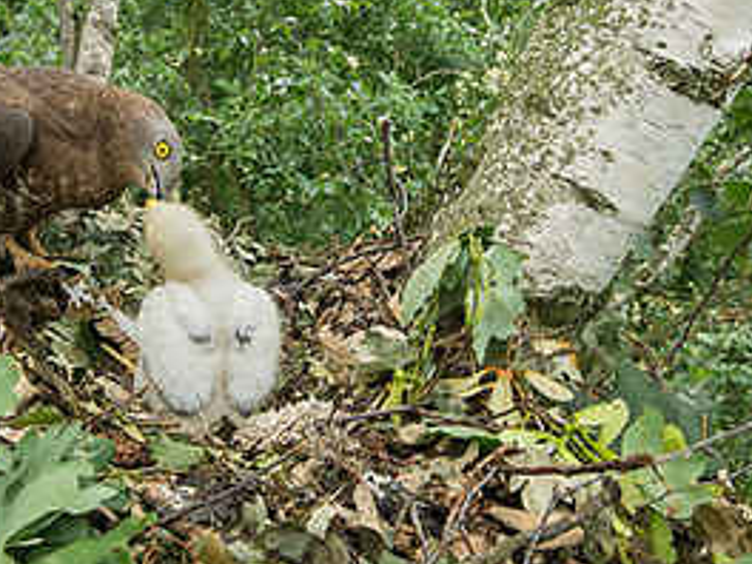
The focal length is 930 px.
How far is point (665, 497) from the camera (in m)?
0.611
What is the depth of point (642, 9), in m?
0.749
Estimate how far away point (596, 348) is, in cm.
79.1
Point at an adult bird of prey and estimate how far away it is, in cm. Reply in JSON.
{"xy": [41, 152], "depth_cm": 133.9}
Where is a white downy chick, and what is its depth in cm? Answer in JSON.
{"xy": [203, 323], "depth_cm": 94.9}
